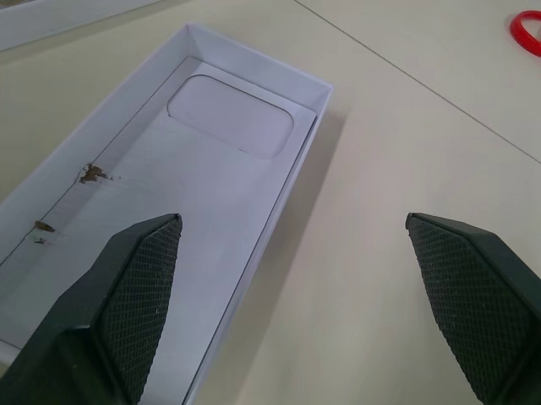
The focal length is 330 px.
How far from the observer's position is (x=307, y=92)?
224mm

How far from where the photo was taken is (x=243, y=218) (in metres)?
0.179

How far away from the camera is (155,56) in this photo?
0.197 m

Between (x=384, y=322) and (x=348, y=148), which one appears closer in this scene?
(x=384, y=322)

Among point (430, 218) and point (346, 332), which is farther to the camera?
point (346, 332)

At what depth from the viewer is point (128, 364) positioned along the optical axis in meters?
0.064

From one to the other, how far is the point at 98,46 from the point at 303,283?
0.649ft

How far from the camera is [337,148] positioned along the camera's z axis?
0.219 meters

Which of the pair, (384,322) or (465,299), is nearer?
(465,299)

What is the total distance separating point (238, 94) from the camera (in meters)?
0.225

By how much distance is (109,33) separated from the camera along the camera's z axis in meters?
0.223

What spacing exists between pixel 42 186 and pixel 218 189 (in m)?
0.084

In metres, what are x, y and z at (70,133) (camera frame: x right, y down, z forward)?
(-0.097, -0.034, 0.163)

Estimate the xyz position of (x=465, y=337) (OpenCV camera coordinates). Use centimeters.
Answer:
(4.4, 3.0, 7.3)

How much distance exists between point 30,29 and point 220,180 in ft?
0.477

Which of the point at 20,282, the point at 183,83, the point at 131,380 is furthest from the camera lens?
the point at 183,83

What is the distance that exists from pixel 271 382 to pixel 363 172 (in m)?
0.134

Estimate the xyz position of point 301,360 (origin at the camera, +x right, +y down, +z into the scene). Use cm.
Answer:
(1.6, 7.3, 15.1)

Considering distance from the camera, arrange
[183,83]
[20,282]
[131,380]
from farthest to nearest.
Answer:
[183,83], [20,282], [131,380]

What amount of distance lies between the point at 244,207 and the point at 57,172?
0.307ft

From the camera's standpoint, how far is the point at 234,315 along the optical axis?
0.501 ft

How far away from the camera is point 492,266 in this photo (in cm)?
6.6

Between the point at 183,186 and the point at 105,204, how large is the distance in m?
0.040
